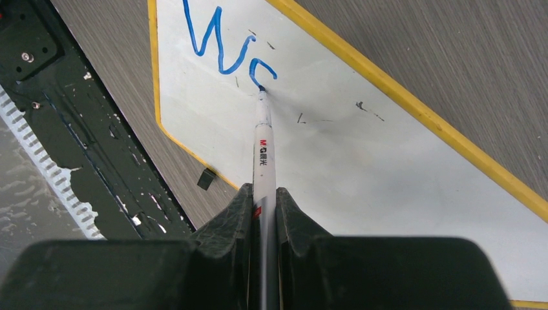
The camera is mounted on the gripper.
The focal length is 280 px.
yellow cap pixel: no yellow cap in view
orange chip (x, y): can't see any orange chip
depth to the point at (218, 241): 77mm
